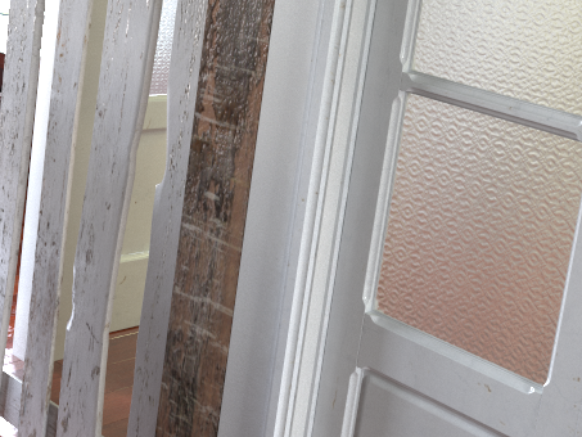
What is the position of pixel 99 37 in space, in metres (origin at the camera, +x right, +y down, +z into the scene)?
(-0.52, -0.49, 3.09)

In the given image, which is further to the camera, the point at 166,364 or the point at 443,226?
the point at 166,364

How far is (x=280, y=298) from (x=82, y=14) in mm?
841

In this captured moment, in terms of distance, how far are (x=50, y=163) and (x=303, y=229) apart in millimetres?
866

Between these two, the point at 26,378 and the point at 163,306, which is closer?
the point at 163,306

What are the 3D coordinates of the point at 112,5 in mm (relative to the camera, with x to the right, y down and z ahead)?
(-379, -452, 2425)

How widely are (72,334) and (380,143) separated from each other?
40.5 inches

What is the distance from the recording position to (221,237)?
7.19 ft

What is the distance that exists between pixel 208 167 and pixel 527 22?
73 cm

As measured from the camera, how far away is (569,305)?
1.72m

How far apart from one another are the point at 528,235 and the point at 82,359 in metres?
1.23

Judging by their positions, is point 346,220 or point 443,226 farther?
point 346,220

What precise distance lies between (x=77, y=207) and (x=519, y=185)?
5.67ft

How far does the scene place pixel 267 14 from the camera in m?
2.04

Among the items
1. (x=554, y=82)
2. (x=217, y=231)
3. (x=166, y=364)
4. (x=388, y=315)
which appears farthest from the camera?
(x=166, y=364)

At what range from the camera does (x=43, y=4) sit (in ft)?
8.60

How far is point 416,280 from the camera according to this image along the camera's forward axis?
194cm

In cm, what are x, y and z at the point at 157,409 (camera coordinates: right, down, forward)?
(-28, 39, 246)

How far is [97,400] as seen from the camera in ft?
8.56

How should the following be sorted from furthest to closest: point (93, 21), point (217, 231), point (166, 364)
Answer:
point (93, 21), point (166, 364), point (217, 231)

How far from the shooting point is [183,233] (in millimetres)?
2271

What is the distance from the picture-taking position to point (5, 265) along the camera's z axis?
9.24 feet

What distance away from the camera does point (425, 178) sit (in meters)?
1.90
